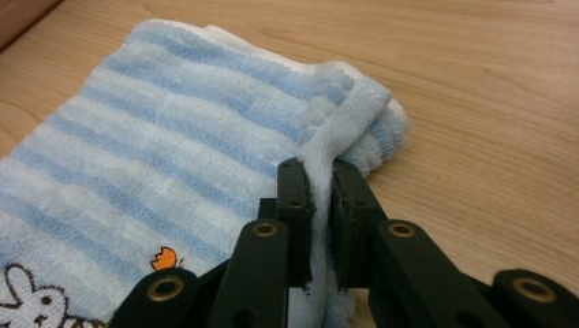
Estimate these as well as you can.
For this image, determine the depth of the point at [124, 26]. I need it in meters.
0.188 meters.
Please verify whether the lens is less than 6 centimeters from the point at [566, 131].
No.
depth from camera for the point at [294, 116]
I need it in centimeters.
10.2 centimeters.
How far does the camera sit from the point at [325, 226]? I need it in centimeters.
8.3 centimeters.
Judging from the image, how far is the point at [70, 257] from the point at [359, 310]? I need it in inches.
3.3 inches.
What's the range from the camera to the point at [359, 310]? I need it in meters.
0.081 meters.
